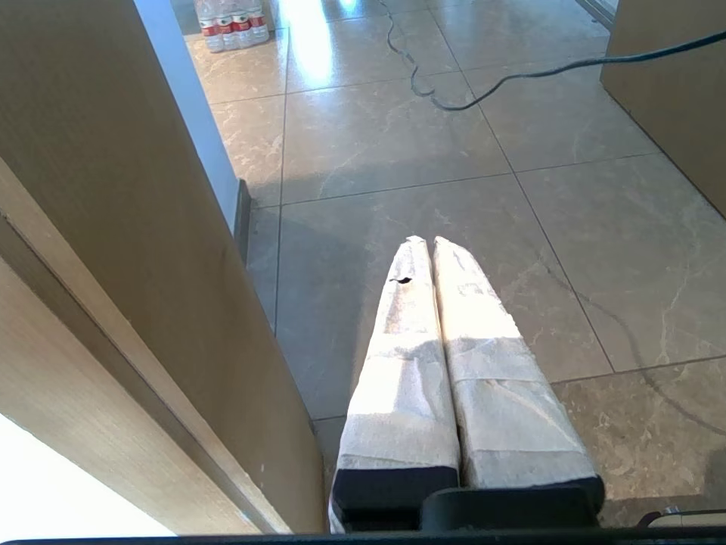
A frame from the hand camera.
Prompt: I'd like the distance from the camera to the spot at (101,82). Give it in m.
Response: 0.28m, roughly.

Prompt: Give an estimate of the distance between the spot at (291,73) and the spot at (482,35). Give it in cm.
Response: Around 74cm, point to point.

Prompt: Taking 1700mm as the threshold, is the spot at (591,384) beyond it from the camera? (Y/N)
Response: N

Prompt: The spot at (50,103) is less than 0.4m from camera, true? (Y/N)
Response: Y

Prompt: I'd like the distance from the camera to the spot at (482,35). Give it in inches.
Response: It's roughly 73in from the lens.

